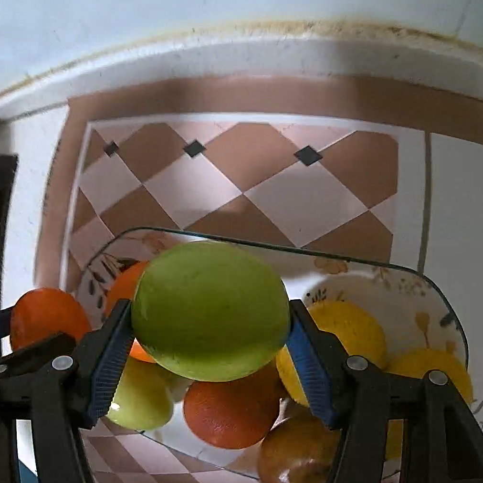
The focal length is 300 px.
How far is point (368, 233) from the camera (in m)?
0.161
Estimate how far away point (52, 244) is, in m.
0.265
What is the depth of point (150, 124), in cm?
22.9
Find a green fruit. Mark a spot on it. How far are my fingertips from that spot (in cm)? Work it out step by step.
Where the fingertips would meet: pixel (211, 310), depth ≈ 12.9 cm
Green fruit: pixel (209, 310), depth ≈ 8.7 cm
Ahead = object depth - fingertip depth = 8.7 - 12.9 = -4.2 cm
Right of the fingertips ≈ -0.1 cm
Down from the fingertips ≈ -1.2 cm
Straight-line distance = sqrt(ahead^2 + right^2 + down^2) = sqrt((-4.2)^2 + (-0.1)^2 + (-1.2)^2) = 4.4 cm
